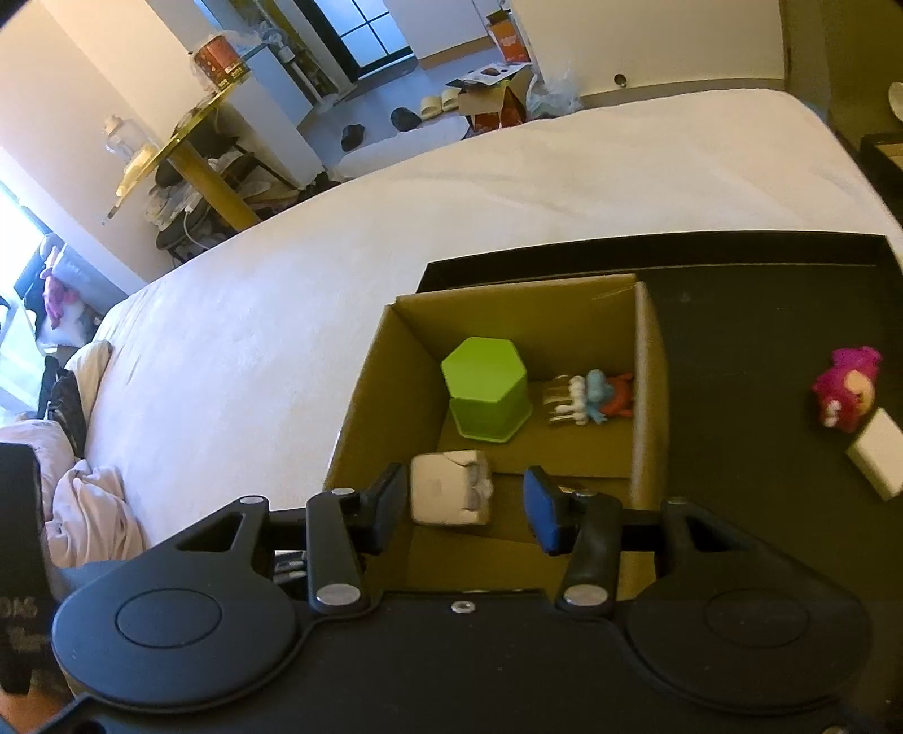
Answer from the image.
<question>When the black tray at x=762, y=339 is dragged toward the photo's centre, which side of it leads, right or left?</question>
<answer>left</answer>
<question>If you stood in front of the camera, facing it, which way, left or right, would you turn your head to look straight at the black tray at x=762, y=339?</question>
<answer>left</answer>
